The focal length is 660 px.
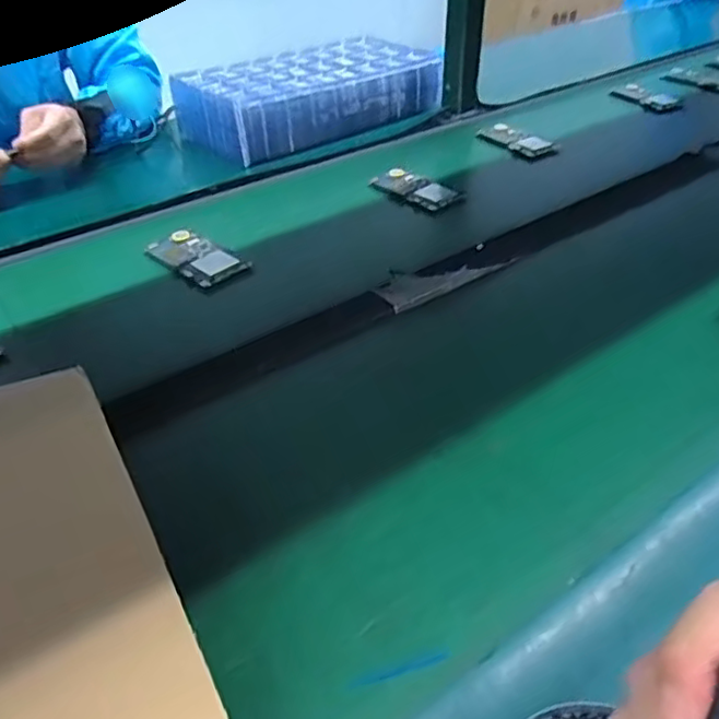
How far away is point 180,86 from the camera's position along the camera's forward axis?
3.189ft

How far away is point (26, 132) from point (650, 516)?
32.75 inches

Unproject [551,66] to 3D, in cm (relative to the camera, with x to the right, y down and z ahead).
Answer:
(52.8, -80.8, 182.2)

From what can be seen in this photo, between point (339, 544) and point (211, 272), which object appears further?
point (211, 272)

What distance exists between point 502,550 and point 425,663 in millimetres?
91

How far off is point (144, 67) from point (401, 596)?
3.209ft

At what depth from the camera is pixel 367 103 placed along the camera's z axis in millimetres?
1017

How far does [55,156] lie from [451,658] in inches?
30.83

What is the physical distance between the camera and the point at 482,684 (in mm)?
361

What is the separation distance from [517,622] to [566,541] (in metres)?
0.070

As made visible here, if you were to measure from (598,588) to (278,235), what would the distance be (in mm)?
520

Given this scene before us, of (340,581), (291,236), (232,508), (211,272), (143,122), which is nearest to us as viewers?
(340,581)

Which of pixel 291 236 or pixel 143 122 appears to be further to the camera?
pixel 143 122

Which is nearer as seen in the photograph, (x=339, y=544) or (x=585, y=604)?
(x=585, y=604)

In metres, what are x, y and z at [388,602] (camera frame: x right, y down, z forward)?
(0.018, 0.151, 0.410)

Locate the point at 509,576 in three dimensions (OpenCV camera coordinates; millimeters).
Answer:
(94, 135, 413)

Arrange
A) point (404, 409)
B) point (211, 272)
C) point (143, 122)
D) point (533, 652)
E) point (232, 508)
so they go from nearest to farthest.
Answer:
1. point (533, 652)
2. point (232, 508)
3. point (404, 409)
4. point (211, 272)
5. point (143, 122)

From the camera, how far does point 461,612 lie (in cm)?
39.9

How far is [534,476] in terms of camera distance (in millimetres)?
475

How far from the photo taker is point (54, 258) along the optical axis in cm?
74.9

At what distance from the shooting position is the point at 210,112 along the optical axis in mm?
926

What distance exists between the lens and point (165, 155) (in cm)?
103.2

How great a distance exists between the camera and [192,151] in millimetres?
1040
